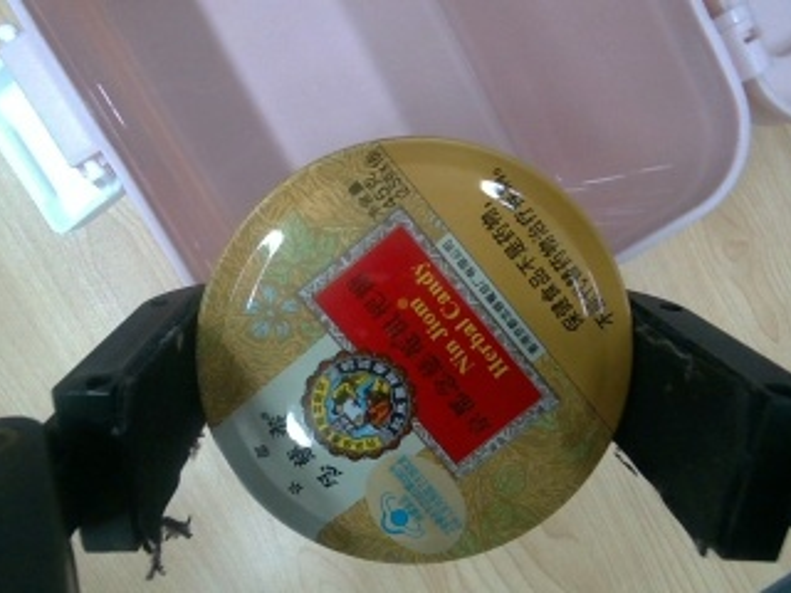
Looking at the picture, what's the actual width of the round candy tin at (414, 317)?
In reality, the round candy tin at (414, 317) is 67 mm wide.
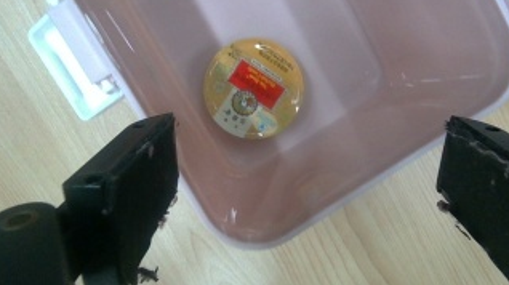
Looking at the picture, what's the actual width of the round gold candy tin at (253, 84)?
In reality, the round gold candy tin at (253, 84) is 69 mm wide.
